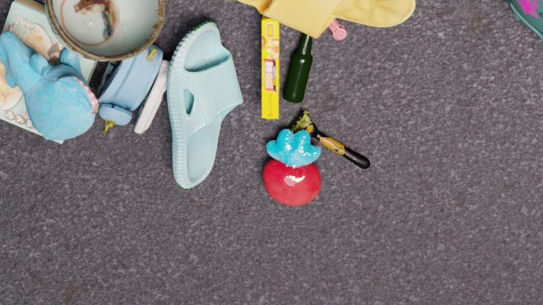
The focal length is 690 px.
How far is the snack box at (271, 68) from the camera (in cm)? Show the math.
Edge pixels: (270, 18), (270, 119)
True size across the view ≈ 14.8 cm
Apparent size = 119 - 18 = 101 px
Depth = focal length × true size / apparent size = 690 × 14.8 / 101 = 101.1 cm
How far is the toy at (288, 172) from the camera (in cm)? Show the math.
Edge pixels: (289, 129), (289, 206)
True size across the view ≈ 12.0 cm
Apparent size = 206 - 129 = 77 px
Depth = focal length × true size / apparent size = 690 × 12.0 / 77 = 107.5 cm
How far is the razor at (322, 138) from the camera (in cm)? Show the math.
Edge pixels: (296, 118), (369, 167)
True size across the view ≈ 13.8 cm
Apparent size = √((369 - 296)² + (167 - 118)²) = 88 px
Depth = focal length × true size / apparent size = 690 × 13.8 / 88 = 108.2 cm
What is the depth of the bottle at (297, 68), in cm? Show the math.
Edge pixels: (308, 35), (291, 102)
True size across the view ≈ 10.3 cm
Apparent size = √((308 - 291)² + (102 - 35)²) = 69 px
Depth = focal length × true size / apparent size = 690 × 10.3 / 69 = 103.0 cm
